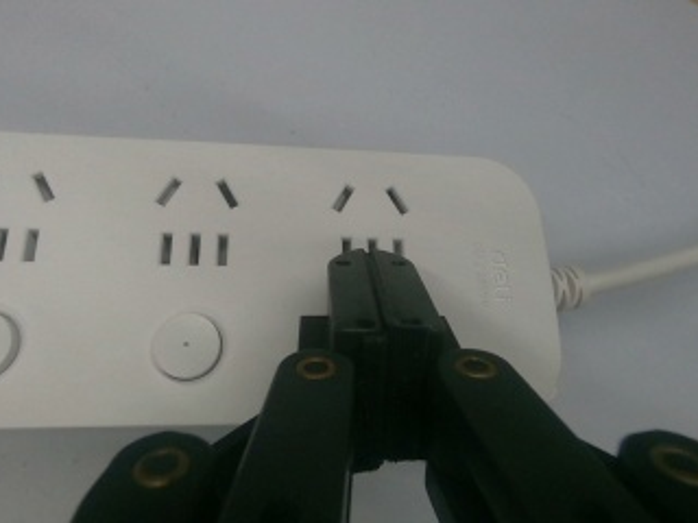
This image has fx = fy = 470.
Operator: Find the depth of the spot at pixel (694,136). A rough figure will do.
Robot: 7 in from the camera.
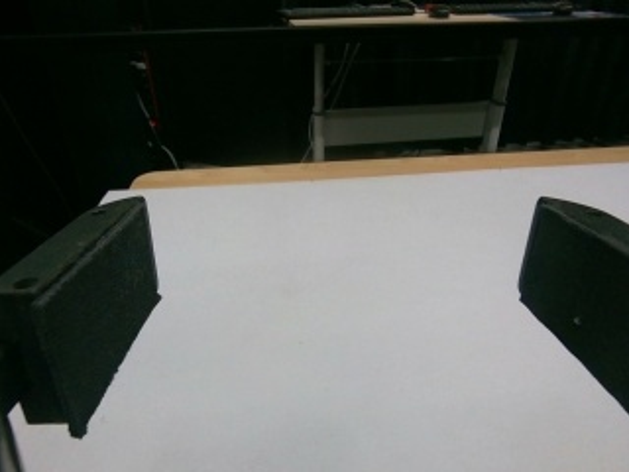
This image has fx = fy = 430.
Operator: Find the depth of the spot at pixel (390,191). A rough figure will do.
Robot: 16 in from the camera.
